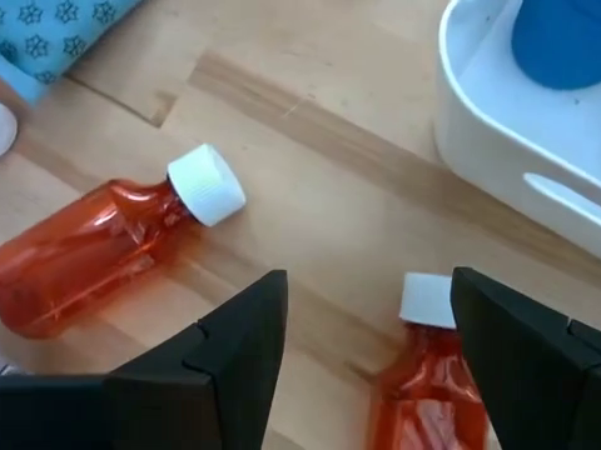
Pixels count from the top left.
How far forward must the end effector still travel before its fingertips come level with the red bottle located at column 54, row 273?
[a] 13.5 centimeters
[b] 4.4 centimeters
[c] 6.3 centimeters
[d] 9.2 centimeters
b
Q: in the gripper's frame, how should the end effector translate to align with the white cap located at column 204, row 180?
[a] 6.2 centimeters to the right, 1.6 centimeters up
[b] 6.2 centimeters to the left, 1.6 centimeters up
b
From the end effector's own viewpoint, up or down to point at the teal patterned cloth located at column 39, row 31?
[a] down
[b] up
b
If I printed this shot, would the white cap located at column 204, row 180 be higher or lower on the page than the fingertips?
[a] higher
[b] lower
a
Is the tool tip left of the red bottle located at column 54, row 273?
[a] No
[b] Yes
a
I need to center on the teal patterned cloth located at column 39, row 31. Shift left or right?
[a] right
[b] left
b
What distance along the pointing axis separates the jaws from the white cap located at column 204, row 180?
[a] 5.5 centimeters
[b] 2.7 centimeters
a
